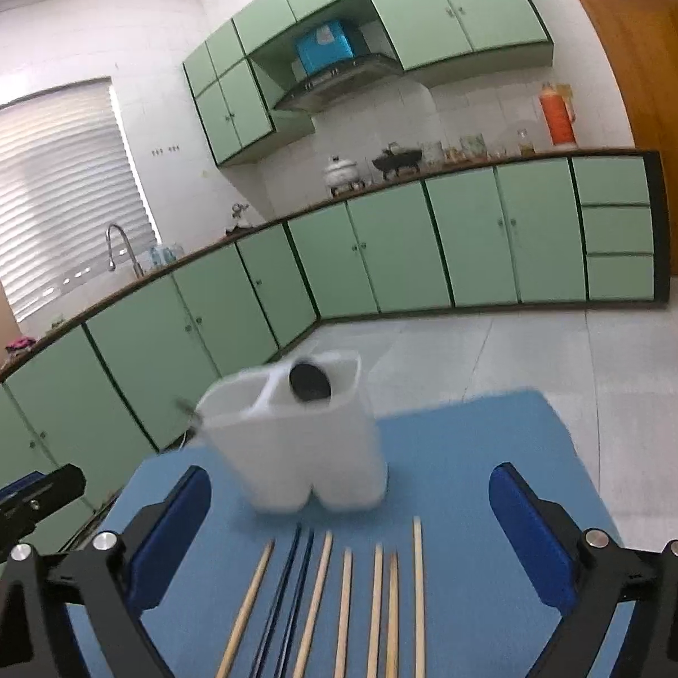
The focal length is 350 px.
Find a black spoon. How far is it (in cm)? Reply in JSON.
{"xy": [310, 380], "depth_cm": 29.2}
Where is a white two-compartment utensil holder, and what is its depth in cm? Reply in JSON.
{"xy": [299, 435], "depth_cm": 25.1}
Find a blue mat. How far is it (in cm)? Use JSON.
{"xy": [473, 469], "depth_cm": 29.3}
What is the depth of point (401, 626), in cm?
18.6
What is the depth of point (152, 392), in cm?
138.0
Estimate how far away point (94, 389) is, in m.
1.152
